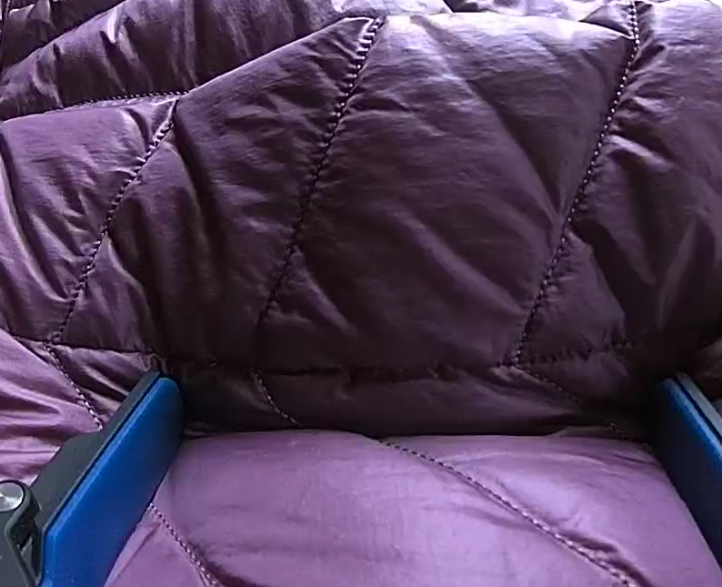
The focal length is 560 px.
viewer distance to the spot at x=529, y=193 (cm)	9.1
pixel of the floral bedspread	floral bedspread not found
